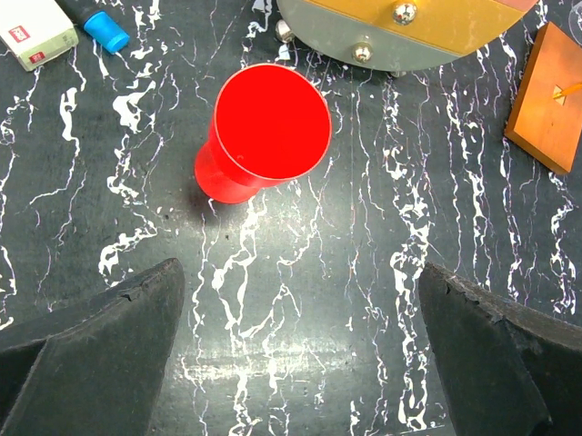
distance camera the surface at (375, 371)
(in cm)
About 45.6cm.

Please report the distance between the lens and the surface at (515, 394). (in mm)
The depth is 79mm.

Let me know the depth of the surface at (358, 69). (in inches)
Somewhere near 19.4in.

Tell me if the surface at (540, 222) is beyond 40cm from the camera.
yes

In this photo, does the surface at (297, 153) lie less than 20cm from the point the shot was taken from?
no

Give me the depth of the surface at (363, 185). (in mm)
About 478mm.

